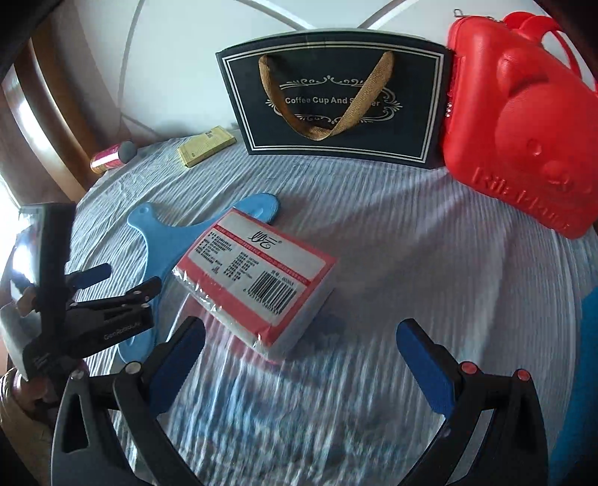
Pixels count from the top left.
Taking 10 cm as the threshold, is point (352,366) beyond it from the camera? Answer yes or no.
Yes.
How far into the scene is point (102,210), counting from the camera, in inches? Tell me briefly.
The distance between the lens and point (102,210) is 14.0 in.
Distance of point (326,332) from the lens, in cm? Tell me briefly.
In this image, the depth of point (326,332) is roughly 18.2 cm.
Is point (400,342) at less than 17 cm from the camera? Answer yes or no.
Yes.
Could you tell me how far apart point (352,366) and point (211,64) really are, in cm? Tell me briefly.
Measured in 3D, the distance from point (352,366) to point (211,64) is 50.4 cm.
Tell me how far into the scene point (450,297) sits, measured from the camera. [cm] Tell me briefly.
Point (450,297) appears at a camera distance of 17.6 cm.
